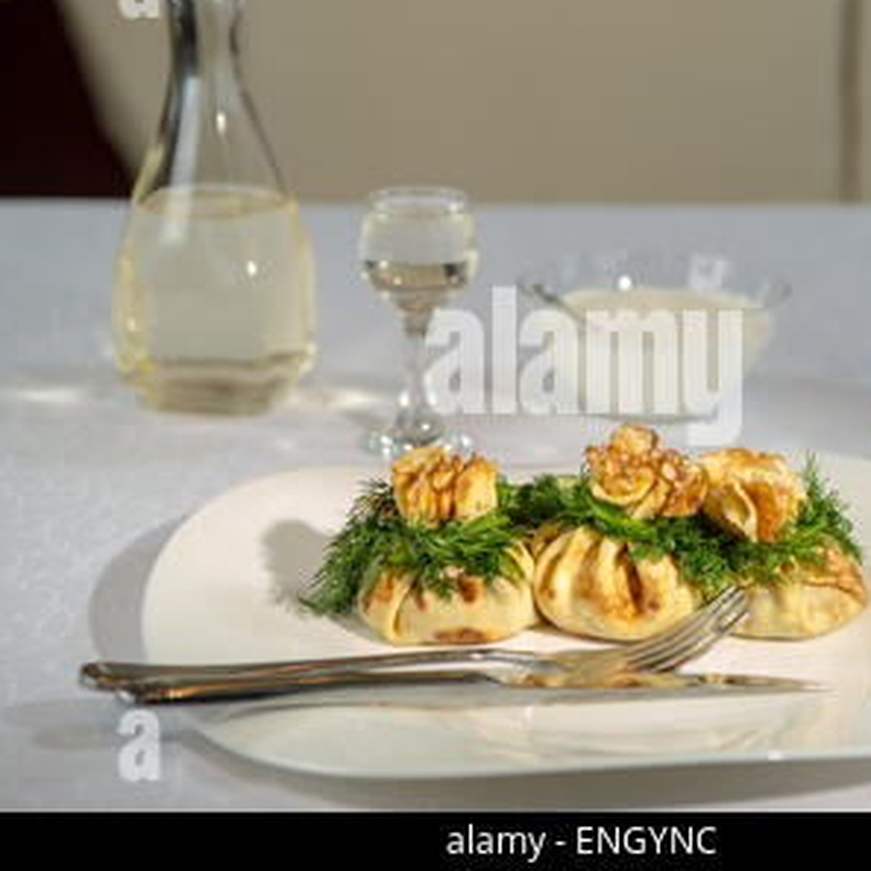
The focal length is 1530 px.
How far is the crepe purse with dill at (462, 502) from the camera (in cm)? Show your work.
Edges: (440, 445), (440, 644)
Actual size across the view ≈ 7.5 cm
Size in the image = 644 - 445 = 199 px
Depth = focal length * actual size / size in the image = 1530 * 7.5 / 199 = 57.7 cm
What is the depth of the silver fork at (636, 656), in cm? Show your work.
Edges: (90, 689), (746, 613)
Actual size across the view ≈ 23.7 cm
Size in the image = sqrt((746 - 90)^2 + (689 - 613)^2) = 660 px
Depth = focal length * actual size / size in the image = 1530 * 23.7 / 660 = 54.9 cm
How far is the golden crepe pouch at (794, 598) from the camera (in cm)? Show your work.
Edges: (735, 632), (864, 572)
Actual size across the view ≈ 5.4 cm
Size in the image = sqrt((864 - 735)^2 + (632 - 572)^2) = 142 px
Depth = focal length * actual size / size in the image = 1530 * 5.4 / 142 = 58.2 cm
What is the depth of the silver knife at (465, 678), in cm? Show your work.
Edges: (119, 688), (794, 678)
Actual size across the view ≈ 23.5 cm
Size in the image = sqrt((794 - 119)^2 + (688 - 678)^2) = 675 px
Depth = focal length * actual size / size in the image = 1530 * 23.5 / 675 = 53.3 cm
